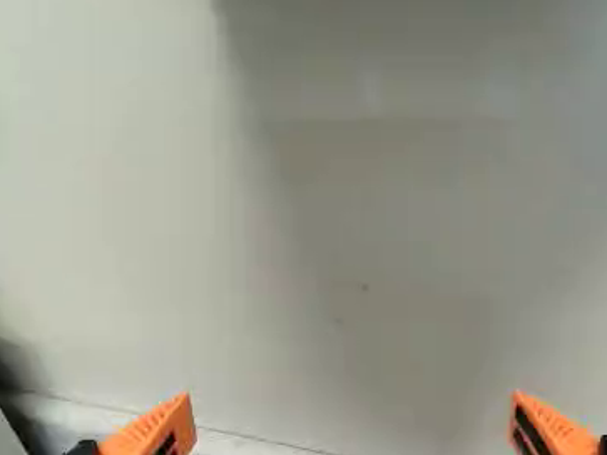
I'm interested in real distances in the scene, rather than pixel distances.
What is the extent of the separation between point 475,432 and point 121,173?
370 millimetres

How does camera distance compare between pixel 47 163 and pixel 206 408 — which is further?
pixel 206 408

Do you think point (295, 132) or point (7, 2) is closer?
point (295, 132)

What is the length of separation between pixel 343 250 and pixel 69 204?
246 mm

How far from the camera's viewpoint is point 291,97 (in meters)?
0.282

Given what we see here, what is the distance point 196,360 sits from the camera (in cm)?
39.7

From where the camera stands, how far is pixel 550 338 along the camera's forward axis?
0.268m

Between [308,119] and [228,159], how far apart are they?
0.068 m

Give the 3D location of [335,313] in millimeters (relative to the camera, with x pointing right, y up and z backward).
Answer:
(26, -71, -324)

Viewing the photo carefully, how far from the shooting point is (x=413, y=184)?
0.886 ft

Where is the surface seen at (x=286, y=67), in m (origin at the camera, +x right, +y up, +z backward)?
(-0.009, 0.097, -0.277)

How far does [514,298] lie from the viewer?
269mm

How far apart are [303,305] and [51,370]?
34.9cm

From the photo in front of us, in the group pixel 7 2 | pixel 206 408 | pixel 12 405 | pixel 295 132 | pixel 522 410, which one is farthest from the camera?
pixel 12 405

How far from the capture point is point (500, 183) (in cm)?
25.1

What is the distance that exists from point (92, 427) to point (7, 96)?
1.141 ft

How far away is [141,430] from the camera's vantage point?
142mm

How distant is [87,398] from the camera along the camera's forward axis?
0.481 metres

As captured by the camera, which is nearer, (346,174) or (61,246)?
(346,174)

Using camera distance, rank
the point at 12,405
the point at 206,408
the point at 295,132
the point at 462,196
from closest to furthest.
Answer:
the point at 462,196 → the point at 295,132 → the point at 206,408 → the point at 12,405

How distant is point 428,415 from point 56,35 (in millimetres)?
409

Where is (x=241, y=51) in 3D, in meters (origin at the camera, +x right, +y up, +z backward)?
(-0.037, 0.108, -0.284)

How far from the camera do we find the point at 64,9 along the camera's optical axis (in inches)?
12.57
